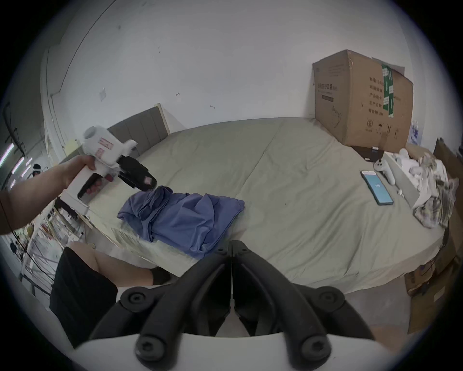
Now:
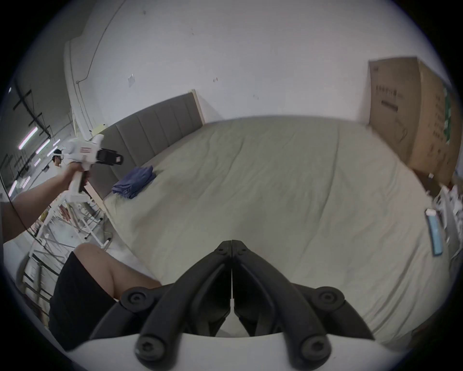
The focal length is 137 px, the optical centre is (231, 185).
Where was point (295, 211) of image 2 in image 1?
[226, 183]
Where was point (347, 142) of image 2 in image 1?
[283, 134]
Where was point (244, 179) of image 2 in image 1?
[195, 170]
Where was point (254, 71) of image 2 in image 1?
[210, 84]
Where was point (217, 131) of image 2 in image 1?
[179, 139]
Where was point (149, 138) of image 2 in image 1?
hidden
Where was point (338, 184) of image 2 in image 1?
[263, 163]
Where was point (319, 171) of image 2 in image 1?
[250, 157]
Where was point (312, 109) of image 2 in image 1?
[261, 112]
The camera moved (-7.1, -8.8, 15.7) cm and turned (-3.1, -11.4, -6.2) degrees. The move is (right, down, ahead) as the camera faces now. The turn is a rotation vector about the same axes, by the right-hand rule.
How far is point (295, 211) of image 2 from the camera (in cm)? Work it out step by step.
Match in image 1: (226, 183)
Lens distortion: too large to triangulate
Estimated depth: about 28.9 cm
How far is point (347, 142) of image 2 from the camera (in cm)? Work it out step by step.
Match in image 1: (283, 134)
Lens distortion: too large to triangulate
Estimated depth: about 46.2 cm
